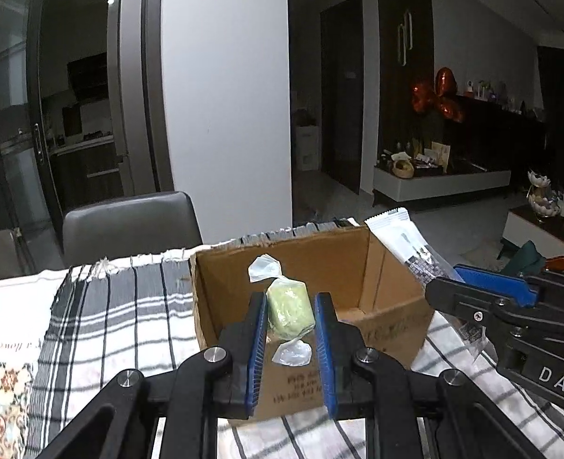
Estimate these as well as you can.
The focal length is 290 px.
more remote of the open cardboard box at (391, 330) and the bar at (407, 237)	open cardboard box
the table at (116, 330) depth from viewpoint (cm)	39.8
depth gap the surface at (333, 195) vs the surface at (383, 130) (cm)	55.6
